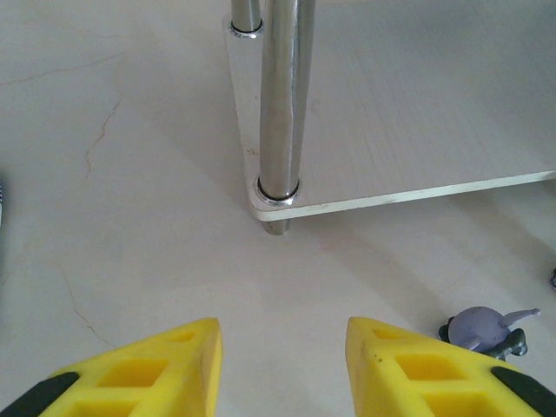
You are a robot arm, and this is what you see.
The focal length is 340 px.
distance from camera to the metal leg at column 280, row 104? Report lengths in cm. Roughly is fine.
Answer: It's about 16 cm away.
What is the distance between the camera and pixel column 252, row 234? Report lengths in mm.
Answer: Approximately 281 mm.
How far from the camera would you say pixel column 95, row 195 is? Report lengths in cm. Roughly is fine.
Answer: The camera is 29 cm from pixel column 95, row 195.
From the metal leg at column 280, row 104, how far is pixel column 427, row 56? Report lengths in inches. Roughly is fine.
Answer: Somewhere around 8 in.
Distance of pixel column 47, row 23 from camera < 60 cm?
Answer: yep
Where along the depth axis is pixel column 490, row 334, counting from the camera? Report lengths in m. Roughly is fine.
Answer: Around 0.20 m.
